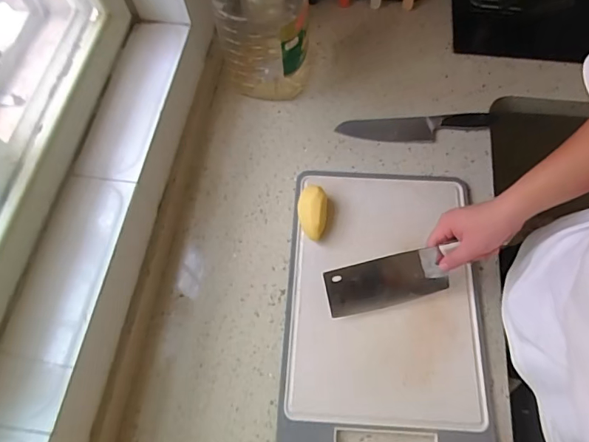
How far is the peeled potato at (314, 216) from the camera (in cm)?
70.4
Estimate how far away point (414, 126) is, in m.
0.78
